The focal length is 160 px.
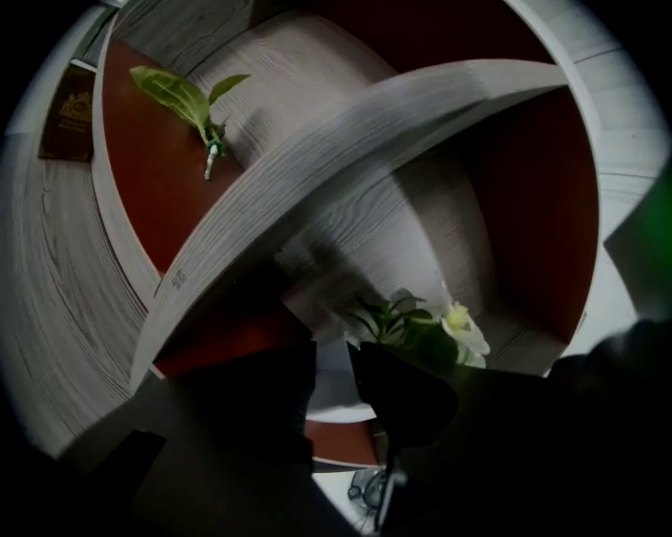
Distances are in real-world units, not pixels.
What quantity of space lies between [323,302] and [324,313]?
1.5cm

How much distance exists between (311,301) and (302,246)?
66 millimetres

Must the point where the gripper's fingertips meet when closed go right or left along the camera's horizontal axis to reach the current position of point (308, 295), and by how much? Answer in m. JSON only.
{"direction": "left", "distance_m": 0.043}

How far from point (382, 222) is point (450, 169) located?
9.9cm

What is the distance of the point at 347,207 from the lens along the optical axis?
0.478 feet

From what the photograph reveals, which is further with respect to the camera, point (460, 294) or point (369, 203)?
point (460, 294)

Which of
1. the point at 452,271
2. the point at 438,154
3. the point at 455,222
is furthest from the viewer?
the point at 452,271

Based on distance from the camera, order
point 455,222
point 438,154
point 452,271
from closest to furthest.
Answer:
point 438,154, point 455,222, point 452,271

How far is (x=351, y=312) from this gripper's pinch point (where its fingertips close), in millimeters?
78

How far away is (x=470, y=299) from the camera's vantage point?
0.624ft

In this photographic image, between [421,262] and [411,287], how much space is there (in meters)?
0.03

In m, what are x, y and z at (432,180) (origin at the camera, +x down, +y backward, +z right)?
(-0.090, -0.138, 0.097)

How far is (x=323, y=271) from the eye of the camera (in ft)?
0.56

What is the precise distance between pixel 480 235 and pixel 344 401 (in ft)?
0.75

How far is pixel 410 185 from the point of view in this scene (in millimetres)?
140

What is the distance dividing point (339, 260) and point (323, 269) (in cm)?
1.9

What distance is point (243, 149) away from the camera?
12.7 cm

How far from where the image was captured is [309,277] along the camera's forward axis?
0.567 ft

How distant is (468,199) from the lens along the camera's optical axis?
0.469 feet

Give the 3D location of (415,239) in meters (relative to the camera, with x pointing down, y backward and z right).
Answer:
(-0.030, -0.159, 0.083)

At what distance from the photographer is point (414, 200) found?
5.72 inches

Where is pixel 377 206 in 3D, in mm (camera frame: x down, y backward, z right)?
(-60, -147, 38)

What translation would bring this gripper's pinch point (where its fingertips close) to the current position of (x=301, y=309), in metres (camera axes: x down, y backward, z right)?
(-0.001, -0.077, -0.052)

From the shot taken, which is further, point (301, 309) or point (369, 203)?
point (301, 309)

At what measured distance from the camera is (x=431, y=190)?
14.1 cm
